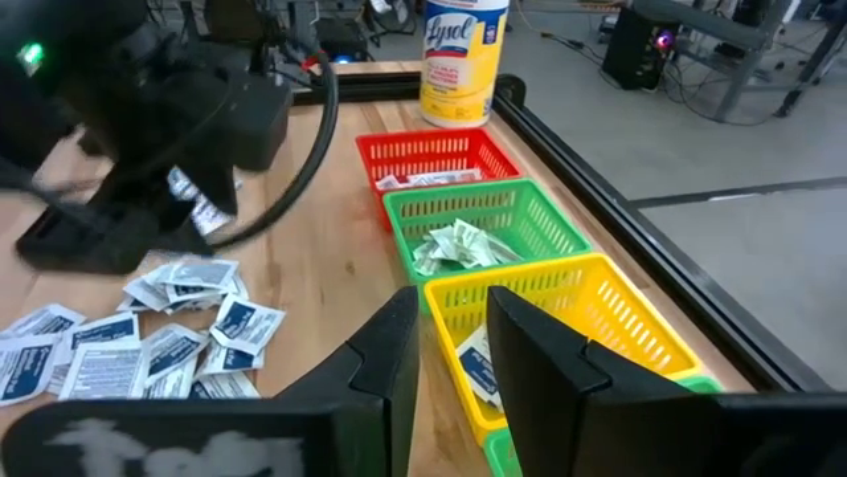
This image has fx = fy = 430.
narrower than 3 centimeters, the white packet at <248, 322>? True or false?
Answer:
False.
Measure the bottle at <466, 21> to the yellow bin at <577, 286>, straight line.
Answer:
36.2 centimeters.
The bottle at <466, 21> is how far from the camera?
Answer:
53.1 centimeters.
